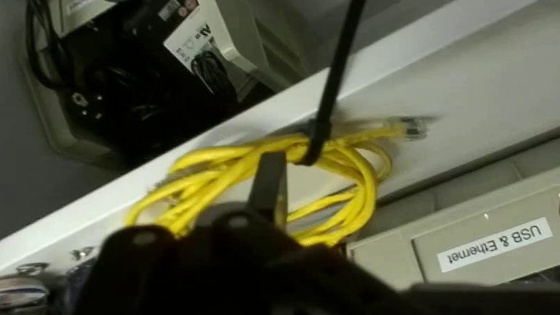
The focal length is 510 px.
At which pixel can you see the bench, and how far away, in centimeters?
(488, 68), 23.2 centimeters

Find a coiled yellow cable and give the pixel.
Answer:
(210, 173)

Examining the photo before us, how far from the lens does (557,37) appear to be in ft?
0.721

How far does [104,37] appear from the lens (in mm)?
486

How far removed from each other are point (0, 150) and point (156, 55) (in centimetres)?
15.1

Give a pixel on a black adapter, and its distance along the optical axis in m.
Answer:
(151, 33), 0.450 m

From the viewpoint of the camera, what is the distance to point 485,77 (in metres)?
0.240

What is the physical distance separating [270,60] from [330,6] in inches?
8.53

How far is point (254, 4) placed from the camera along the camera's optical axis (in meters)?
0.528

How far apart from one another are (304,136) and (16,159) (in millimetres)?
328

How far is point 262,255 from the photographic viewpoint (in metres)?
0.103

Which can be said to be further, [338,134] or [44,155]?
[44,155]

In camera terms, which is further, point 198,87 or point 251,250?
point 198,87

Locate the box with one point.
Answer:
(474, 221)

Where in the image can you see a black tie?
(347, 33)

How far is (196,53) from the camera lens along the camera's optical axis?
1.543 feet

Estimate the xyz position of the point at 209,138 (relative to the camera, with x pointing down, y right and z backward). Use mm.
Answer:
(-10, -35, -262)

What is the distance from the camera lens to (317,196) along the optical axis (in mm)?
344

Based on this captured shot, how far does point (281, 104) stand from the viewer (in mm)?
245

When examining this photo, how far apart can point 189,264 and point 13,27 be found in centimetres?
50.3

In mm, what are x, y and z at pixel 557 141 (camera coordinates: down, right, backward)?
(-11, 189, -333)

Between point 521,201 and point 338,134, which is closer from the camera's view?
point 338,134
